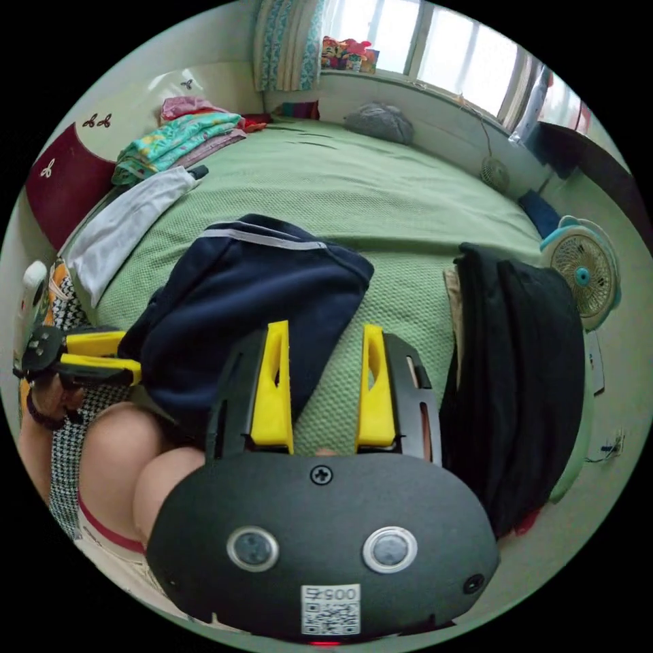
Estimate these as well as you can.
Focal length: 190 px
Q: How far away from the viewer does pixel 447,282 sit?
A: Roughly 25.2cm.
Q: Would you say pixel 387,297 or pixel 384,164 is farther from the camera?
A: Pixel 384,164.
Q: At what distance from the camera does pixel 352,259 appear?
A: Roughly 21.4cm.
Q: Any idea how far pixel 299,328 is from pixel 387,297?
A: Roughly 12.7cm.
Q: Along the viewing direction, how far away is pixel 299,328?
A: Roughly 18.5cm.
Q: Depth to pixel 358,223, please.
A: Roughly 30.7cm.
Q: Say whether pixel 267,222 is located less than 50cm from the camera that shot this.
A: Yes.
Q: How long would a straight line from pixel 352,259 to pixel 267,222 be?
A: Roughly 12.0cm.
